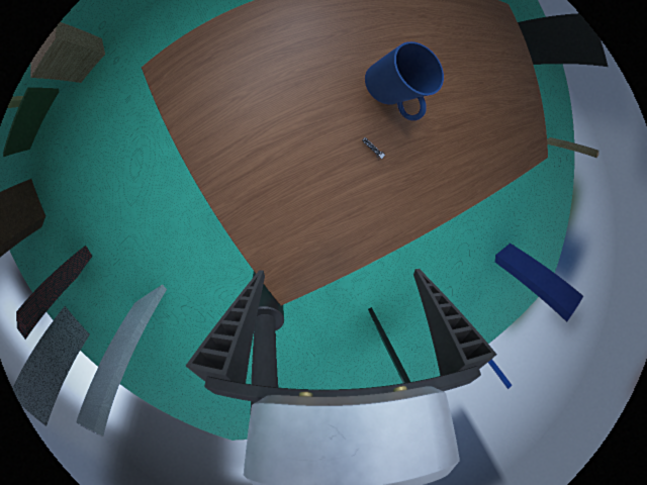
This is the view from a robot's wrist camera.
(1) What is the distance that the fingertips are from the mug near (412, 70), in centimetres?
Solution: 37.3 centimetres.
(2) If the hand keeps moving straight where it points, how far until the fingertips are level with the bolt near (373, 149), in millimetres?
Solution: 282 millimetres.
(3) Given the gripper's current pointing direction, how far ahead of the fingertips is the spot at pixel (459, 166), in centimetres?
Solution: 33.3 centimetres.
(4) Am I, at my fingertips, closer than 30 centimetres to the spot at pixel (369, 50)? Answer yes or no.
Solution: No.
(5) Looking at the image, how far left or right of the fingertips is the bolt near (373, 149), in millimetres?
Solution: Right 77 millimetres.
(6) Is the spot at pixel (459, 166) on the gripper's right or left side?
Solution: Right.
